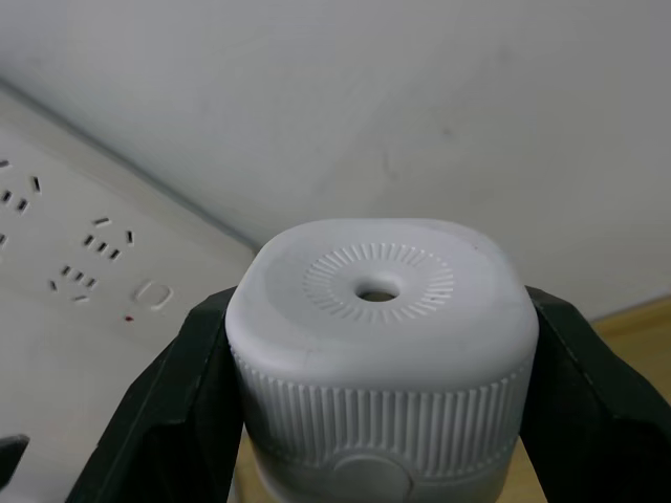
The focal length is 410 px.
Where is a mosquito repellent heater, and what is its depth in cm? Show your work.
Position in the image: (383, 335)
Opposite edges: (236, 361), (532, 361)
Span in pixels = 532 - 236 = 296 px
Real span ≈ 4.9 cm
Distance from the camera = focal length × real span / span in pixels = 410 × 4.9 / 296 = 6.8 cm
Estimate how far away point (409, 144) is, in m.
0.189
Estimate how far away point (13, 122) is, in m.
0.155
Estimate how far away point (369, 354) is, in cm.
6.1
